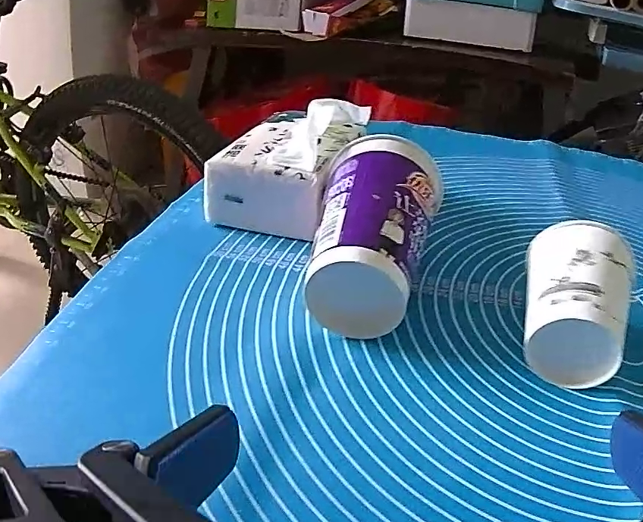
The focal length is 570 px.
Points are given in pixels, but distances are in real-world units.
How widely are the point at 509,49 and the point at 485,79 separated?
0.08 m

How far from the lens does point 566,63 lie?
3.042 ft

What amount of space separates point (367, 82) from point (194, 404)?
3.228ft

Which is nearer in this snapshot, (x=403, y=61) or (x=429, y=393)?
(x=429, y=393)

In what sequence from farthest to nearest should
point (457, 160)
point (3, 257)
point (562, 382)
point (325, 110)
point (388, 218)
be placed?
point (3, 257), point (457, 160), point (325, 110), point (388, 218), point (562, 382)

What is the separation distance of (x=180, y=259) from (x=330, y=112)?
14.4 centimetres

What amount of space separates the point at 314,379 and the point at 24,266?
1099 mm

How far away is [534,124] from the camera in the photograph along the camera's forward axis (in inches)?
43.56

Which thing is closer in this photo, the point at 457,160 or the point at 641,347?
the point at 641,347

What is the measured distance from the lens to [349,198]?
30.2 cm

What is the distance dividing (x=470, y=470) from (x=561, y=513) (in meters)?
0.04

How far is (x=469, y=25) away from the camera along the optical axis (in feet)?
3.15

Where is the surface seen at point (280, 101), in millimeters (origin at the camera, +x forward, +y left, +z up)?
(1186, 94, 340)

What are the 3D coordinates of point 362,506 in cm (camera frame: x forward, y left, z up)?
(20.1, -1.3, -9.3)

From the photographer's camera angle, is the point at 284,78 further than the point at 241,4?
Yes

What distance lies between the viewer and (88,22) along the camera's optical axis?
1.12 metres

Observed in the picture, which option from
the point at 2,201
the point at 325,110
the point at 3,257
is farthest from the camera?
the point at 3,257

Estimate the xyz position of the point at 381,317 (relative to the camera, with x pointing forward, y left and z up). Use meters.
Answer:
(0.276, -0.029, -0.027)

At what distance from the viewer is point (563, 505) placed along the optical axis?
194 millimetres

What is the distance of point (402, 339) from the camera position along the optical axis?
289 millimetres

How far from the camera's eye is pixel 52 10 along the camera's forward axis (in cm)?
106.5

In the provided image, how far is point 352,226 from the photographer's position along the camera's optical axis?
11.09 inches

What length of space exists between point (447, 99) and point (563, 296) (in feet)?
3.05
